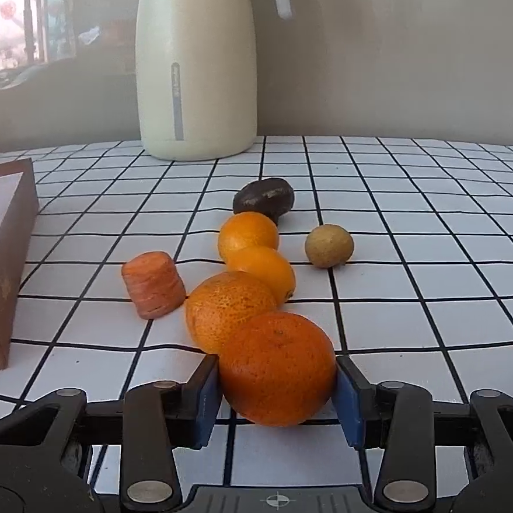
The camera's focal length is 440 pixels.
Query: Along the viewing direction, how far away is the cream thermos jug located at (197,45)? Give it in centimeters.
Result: 37.6 cm.
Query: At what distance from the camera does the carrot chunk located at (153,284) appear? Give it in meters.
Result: 0.202 m.
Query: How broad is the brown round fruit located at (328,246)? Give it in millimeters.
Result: 28 mm.
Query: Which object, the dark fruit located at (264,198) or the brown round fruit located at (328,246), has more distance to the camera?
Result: The dark fruit.
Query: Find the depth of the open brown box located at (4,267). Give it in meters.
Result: 0.198 m.
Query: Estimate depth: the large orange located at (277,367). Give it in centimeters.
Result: 12.4 cm.
